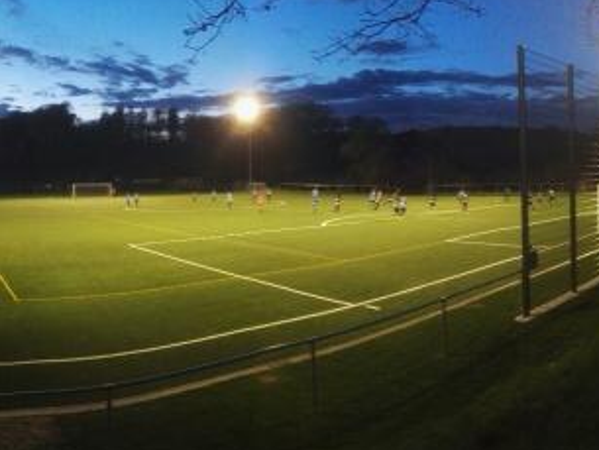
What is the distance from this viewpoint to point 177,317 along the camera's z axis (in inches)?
656

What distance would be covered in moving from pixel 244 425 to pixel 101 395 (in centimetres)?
267

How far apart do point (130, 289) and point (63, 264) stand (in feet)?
21.3

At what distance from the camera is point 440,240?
31130 mm

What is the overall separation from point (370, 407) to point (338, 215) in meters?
38.6

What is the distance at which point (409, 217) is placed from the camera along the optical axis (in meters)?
45.3

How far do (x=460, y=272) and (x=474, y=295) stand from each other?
196 inches

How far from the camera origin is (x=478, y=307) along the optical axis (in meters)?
15.7

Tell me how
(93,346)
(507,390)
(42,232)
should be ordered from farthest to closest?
(42,232)
(93,346)
(507,390)

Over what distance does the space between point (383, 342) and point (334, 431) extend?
4.36 metres

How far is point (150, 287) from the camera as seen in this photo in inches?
814

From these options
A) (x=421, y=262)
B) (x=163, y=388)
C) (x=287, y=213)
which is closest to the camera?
(x=163, y=388)

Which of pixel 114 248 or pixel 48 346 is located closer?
pixel 48 346

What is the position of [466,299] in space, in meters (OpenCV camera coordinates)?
(3.46, 1.55, 16.85)

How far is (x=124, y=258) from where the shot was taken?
27.4 meters

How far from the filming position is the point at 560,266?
69.6ft

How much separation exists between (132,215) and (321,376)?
44.0 meters

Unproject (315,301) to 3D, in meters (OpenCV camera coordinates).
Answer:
(0.35, 1.72, 18.12)

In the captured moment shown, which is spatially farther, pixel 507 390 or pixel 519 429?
pixel 507 390

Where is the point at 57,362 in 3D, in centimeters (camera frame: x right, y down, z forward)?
(-395, 225, 1301)

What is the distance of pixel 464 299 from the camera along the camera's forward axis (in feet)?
55.4

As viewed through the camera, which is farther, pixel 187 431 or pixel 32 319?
pixel 32 319

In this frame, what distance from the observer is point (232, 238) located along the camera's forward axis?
112ft
